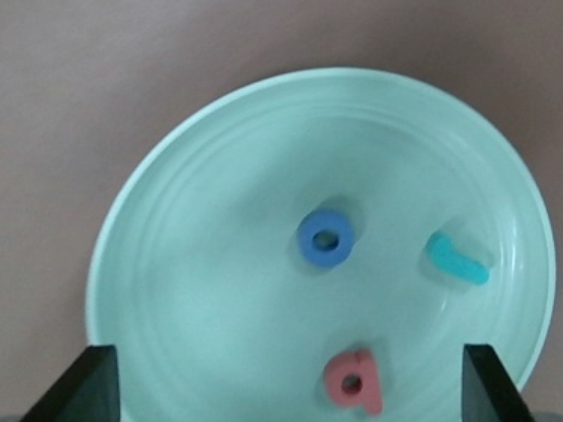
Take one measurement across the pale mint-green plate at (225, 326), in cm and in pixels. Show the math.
Real size ≈ 19.4 cm
Edge pixels: (89, 280), (553, 280)
Size in the image = 553 - 89 = 464 px
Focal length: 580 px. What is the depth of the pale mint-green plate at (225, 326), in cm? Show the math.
Distance = focal length * real size / size in the image = 580 * 19.4 / 464 = 24.2 cm
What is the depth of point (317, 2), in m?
0.245
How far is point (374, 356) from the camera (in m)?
0.273
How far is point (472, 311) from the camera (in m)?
0.274
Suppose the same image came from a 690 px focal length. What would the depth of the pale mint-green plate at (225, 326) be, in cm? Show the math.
Distance = focal length * real size / size in the image = 690 * 19.4 / 464 = 28.8 cm
